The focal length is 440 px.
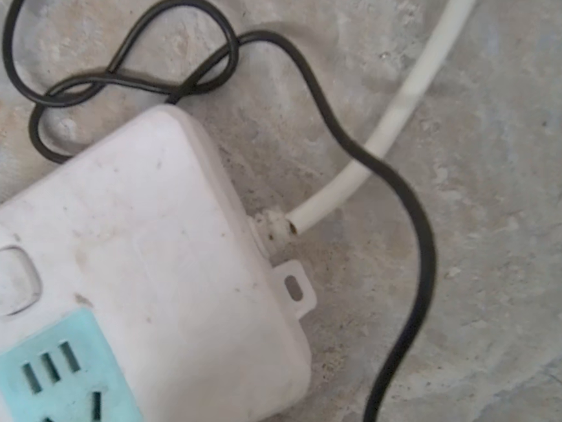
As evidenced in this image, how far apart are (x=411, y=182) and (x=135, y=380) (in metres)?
0.10

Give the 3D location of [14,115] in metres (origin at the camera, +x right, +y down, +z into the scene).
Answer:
(-0.088, -0.029, 0.140)

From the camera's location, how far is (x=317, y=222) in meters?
0.14

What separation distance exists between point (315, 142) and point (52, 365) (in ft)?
0.31

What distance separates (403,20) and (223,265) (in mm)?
86

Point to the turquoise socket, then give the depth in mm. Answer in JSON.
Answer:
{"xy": [67, 388], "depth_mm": 107}

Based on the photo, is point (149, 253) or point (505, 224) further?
point (505, 224)

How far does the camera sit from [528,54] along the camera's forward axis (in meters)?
0.14

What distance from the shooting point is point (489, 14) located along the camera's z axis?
0.446ft

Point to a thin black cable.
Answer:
[418,319]

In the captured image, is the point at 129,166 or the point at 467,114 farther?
the point at 467,114

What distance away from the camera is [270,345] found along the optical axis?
0.10 metres

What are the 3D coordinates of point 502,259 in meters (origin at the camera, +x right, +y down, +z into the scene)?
(0.064, 0.014, 0.134)

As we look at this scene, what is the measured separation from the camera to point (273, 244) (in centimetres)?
13.6

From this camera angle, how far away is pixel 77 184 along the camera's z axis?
0.11 m

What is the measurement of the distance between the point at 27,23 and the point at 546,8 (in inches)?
6.08

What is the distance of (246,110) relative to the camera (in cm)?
13.7

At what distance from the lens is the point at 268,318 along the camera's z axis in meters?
0.10
